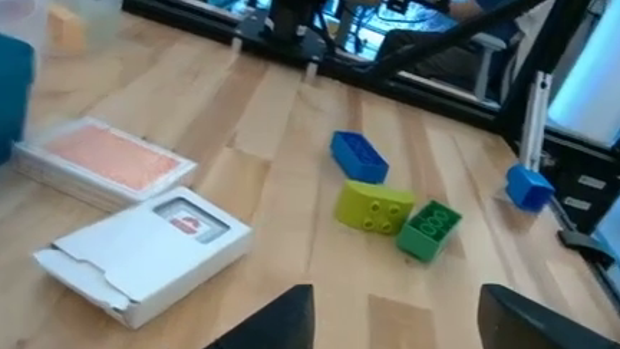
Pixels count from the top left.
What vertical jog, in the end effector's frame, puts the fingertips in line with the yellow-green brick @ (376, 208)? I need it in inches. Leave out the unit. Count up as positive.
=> -2.3
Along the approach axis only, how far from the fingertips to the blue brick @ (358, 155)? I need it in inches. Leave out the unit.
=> 13.2
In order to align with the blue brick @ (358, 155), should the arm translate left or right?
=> left
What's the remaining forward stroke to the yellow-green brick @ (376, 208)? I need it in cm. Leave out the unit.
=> 25.2
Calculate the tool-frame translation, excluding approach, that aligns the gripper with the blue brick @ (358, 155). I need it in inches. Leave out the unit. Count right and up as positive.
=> -0.6, -1.3
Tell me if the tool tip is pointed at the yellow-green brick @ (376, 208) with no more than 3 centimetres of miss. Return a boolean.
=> false
